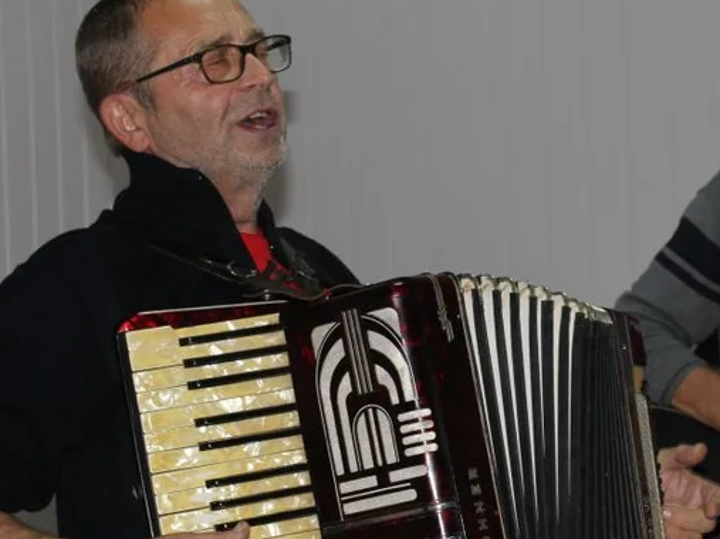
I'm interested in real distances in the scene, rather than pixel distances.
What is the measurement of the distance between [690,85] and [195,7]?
223 centimetres

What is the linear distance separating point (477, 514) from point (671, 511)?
0.48 m

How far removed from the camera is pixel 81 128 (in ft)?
13.9

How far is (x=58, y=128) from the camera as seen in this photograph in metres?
4.16

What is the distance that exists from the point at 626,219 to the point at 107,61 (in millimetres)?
2271

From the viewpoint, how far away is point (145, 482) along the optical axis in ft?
5.42

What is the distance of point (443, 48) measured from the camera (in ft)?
14.4

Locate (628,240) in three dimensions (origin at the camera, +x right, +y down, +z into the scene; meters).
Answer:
(0.62, -0.07, 4.21)

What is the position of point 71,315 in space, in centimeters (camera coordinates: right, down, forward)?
(-29, 5, 188)

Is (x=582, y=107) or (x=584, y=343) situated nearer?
(x=584, y=343)

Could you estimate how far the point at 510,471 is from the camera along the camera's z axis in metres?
1.78

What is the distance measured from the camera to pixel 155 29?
6.91 feet

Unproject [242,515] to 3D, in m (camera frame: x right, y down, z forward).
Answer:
(-0.11, 0.23, 1.68)

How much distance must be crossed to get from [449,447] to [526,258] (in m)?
2.61

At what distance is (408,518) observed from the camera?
171 cm

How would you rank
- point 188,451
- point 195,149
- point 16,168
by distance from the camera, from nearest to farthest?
1. point 188,451
2. point 195,149
3. point 16,168

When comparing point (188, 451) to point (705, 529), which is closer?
point (188, 451)

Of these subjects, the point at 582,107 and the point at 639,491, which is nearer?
the point at 639,491

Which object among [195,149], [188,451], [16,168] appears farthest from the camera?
[16,168]

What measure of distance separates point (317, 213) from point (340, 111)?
0.86ft

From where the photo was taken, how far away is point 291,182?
4587 mm

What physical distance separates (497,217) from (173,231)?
242cm

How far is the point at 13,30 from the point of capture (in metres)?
3.99
